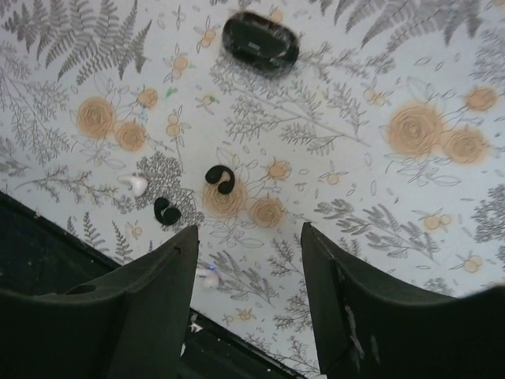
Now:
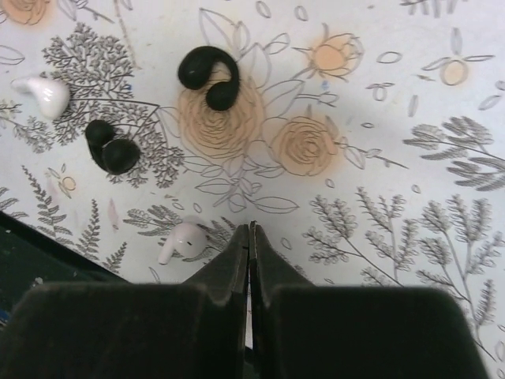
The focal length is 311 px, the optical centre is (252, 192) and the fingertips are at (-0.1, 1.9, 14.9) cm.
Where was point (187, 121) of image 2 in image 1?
[207, 199]
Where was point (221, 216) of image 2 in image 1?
[222, 250]
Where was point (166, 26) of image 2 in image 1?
[200, 154]
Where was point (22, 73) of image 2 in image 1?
[123, 172]
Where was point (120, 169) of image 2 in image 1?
[170, 223]
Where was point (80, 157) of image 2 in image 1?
[146, 216]
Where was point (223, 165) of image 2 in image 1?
[225, 221]
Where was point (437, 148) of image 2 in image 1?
[330, 214]
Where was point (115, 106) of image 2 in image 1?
[170, 190]
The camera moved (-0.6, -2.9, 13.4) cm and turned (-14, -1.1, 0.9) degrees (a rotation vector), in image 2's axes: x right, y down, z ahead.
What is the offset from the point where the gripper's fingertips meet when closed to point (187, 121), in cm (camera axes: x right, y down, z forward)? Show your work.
Same point in image 1: (207, 199)
Lens distortion: small
Corrected for the turn = (207, 199) rotated by (14, 1.1, -0.9) degrees = (212, 123)
Parallax in x = 212 - 187 = 25 px
Pixels from centre = 212 - 252 = -40 px
Depth = (focal length · move right - pixels from centre · move ahead) / parallax = (311 · (-0.6) - (-40) · 13.4) / 25 = (-186.6 - (-536)) / 25 = 349.4 / 25 = 14.0 cm
Right of the camera = (x - centre x) · depth / focal length = (187 - 252) · 14.0 / 311 = -2.9 cm
Down from the camera = (y - centre y) · depth / focal length = (121 - 192) · 14.0 / 311 = -3.2 cm
From the fingertips = (right, down, depth) - fingertips = (-2.9, -3.2, 14.0) - (-0.1, 1.9, 14.9) = (-2.8, -5.1, -0.9) cm
If I closed now, would that point be between the fingertips? no
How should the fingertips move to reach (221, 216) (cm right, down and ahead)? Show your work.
Same point in image 1: (222, 250)
Lens distortion: small
Corrected for the turn = (222, 250) rotated by (14, 1.1, -0.9) degrees = (229, 174)
Parallax in y = 174 - 216 = -42 px
Pixels from centre = 174 - 192 = -18 px
Depth = (focal length · move down - pixels from centre · move ahead) / parallax = (311 · (-2.9) - (-18) · 13.4) / (-42) = (-901.9 - (-241.2)) / (-42) = -660.7 / (-42) = 15.7 cm
Right of the camera = (x - centre x) · depth / focal length = (221 - 252) · 15.7 / 311 = -1.6 cm
Down from the camera = (y - centre y) · depth / focal length = (216 - 192) · 15.7 / 311 = 1.2 cm
From the fingertips = (right, down, depth) - fingertips = (-1.6, 1.2, 15.7) - (-0.1, 1.9, 14.9) = (-1.5, -0.7, 0.8) cm
If I closed now, would that point be between the fingertips? maybe
